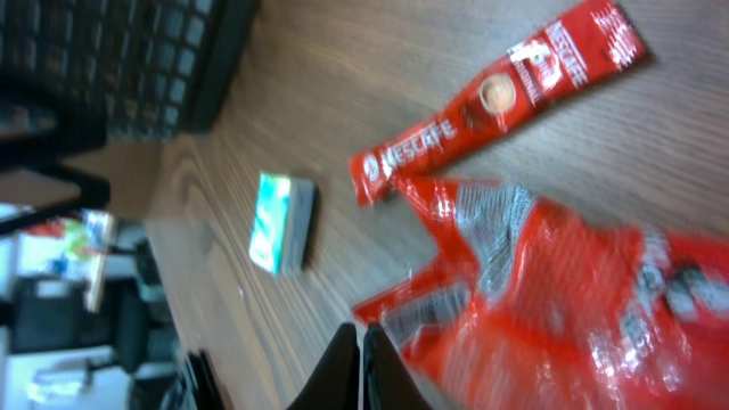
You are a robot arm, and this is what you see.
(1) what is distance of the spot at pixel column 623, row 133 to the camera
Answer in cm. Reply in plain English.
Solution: The camera sees the spot at pixel column 623, row 133 at a depth of 14.2 centimeters.
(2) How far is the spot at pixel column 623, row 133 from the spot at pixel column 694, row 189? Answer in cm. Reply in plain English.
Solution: The straight-line distance between the spot at pixel column 623, row 133 and the spot at pixel column 694, row 189 is 3.0 centimeters.
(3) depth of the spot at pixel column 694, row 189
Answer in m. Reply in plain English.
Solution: Relative to the camera, the spot at pixel column 694, row 189 sits at a depth of 0.125 meters.
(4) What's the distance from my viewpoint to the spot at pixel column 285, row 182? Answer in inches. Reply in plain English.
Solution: The spot at pixel column 285, row 182 appears at a camera distance of 11.0 inches.
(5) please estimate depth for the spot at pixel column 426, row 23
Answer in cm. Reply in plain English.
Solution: The estimated depth of the spot at pixel column 426, row 23 from the camera is 22.2 centimeters.
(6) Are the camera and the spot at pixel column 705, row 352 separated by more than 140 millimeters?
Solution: No
